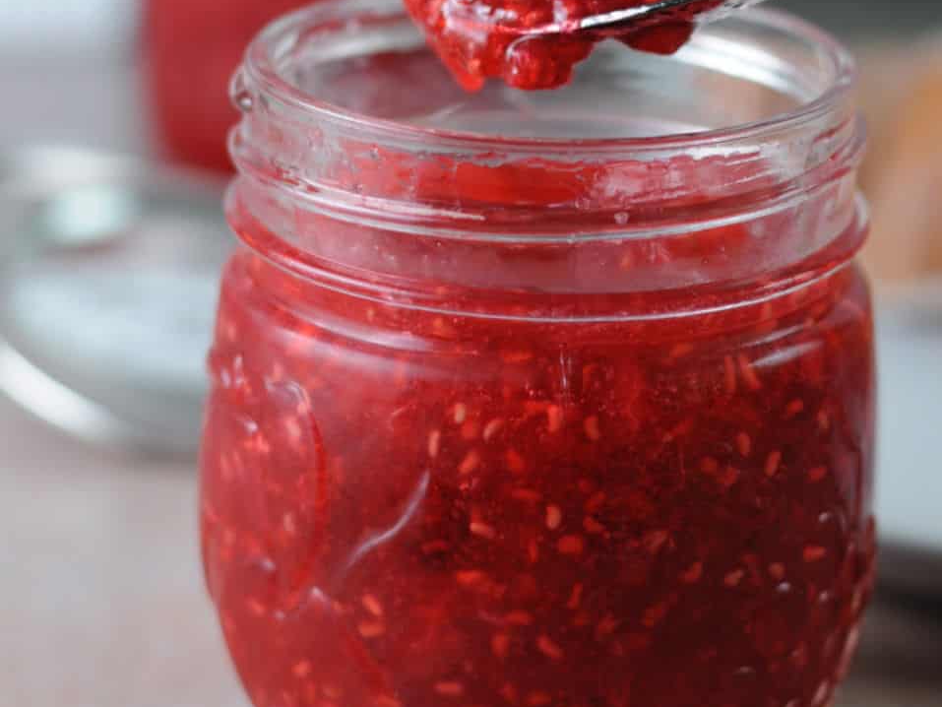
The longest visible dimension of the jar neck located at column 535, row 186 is 64 mm.
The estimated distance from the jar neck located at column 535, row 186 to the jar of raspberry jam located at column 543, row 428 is 25 mm.
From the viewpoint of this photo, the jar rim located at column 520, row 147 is 338 mm away.
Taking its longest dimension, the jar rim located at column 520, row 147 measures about 66 mm.
